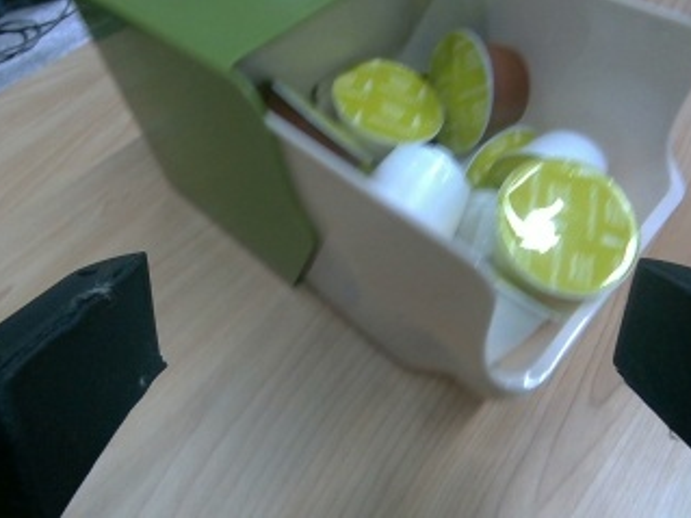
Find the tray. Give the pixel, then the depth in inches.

447,313, 5.7 inches

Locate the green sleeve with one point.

198,137

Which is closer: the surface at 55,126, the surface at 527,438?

The surface at 527,438.

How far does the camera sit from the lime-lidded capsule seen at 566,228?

Around 6.7 inches.

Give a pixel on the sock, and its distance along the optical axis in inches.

This photo doesn't show any sock.

